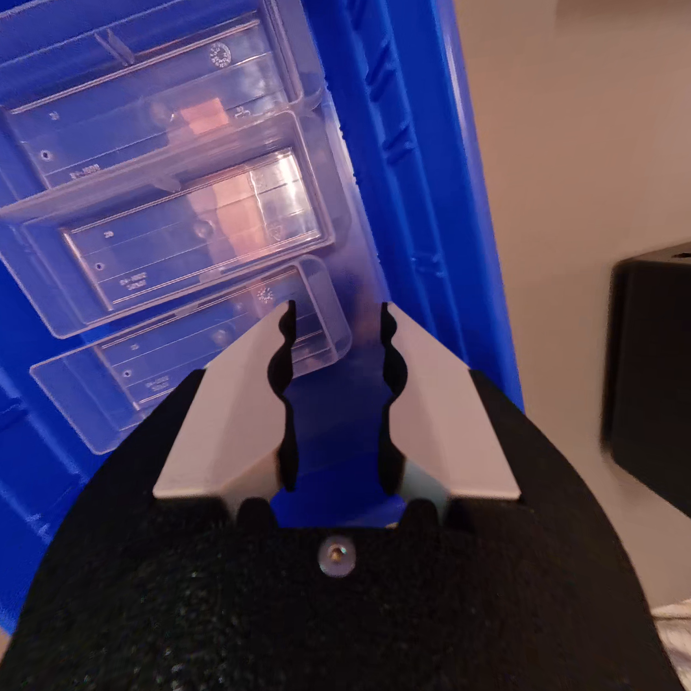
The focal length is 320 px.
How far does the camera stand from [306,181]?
17.4 centimetres

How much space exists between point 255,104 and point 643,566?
51.2 centimetres

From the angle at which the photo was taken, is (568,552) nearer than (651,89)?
Yes

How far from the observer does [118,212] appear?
168 mm

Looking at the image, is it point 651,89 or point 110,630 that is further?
point 651,89

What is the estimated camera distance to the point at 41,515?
145 millimetres

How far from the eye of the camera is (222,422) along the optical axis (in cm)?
7.8

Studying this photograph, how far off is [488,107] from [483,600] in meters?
0.22

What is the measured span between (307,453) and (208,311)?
12.3 cm

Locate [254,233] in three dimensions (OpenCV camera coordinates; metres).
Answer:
(-0.053, -0.065, 0.181)

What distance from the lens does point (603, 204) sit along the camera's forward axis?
0.20 m

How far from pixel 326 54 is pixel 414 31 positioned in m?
0.08

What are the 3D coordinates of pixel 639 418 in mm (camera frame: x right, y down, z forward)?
(202, 50, 224)

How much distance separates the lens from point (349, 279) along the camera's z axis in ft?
0.65

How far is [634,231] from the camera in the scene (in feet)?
0.69

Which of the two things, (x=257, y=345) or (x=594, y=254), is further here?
(x=594, y=254)

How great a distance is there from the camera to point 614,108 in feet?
0.60

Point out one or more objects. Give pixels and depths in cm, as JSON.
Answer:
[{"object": "blue bin", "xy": [403, 165], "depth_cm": 11.8}, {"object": "black cabinet", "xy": [665, 390], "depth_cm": 20.1}]
